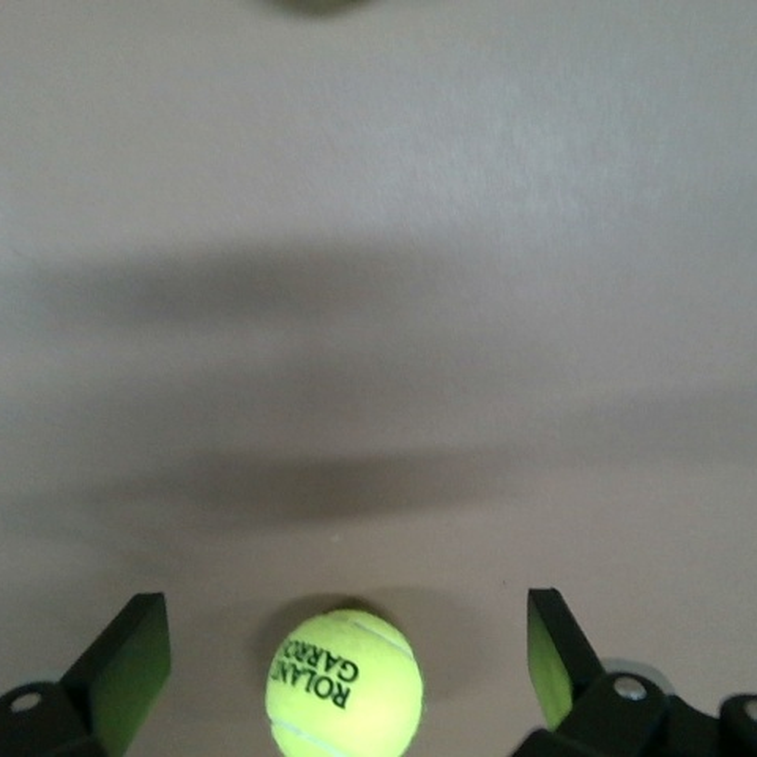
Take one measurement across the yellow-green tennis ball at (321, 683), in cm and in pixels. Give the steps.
Real size: about 6.6 cm
Opposite edges: (267, 683), (421, 683)
Apparent size = 421 - 267 = 154 px
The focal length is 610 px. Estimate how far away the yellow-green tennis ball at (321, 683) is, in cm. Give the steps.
Depth = focal length * real size / apparent size = 610 * 6.6 / 154 = 26.1 cm
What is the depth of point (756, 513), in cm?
28.2
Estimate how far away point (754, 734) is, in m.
0.091
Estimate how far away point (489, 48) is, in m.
0.230
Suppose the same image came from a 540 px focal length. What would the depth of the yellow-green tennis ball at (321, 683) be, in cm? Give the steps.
Depth = focal length * real size / apparent size = 540 * 6.6 / 154 = 23.1 cm
